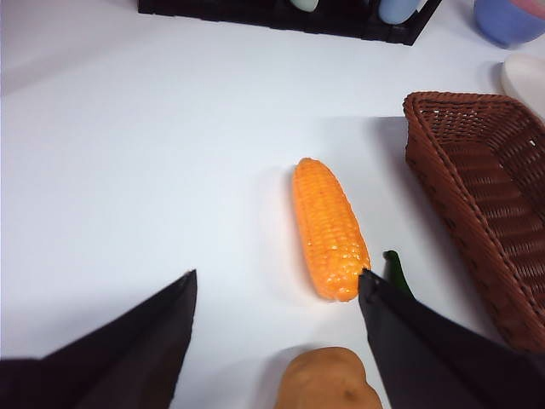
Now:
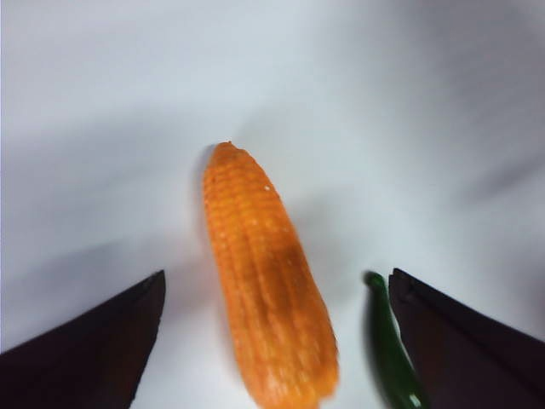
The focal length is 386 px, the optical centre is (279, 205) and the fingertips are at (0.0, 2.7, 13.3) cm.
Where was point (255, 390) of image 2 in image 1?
[319, 279]
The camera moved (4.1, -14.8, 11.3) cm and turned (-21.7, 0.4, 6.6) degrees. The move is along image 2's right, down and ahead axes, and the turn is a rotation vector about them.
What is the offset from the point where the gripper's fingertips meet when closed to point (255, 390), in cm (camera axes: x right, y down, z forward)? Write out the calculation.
In image 1: (319, 279)
Lens distortion: small
Without the rotation = (319, 279) rotated by (21.7, -0.4, -6.6) degrees = (316, 126)
Parallax in y = 126 - 390 = -264 px
Pixels from centre = 126 - 205 = -79 px
Depth = (focal length × move down - pixels from centre × move ahead) / parallax = (386 × (-14.8) - (-79) × 11.3) / (-264) = (-5712.8 - (-892.7)) / (-264) = -4820.1 / (-264) = 18.3 cm
Right of the camera = (x - centre x) × depth / focal length = (255 - 279) × 18.3 / 386 = -1.1 cm
Down from the camera = (y - centre y) × depth / focal length = (390 - 205) × 18.3 / 386 = 8.8 cm
From the fingertips = (right, down, depth) - fingertips = (-1.1, 8.8, 18.3) - (0.0, 2.7, 13.3) = (-1.1, 6.1, 5.0) cm
If I closed now, would that point be between the fingertips? no
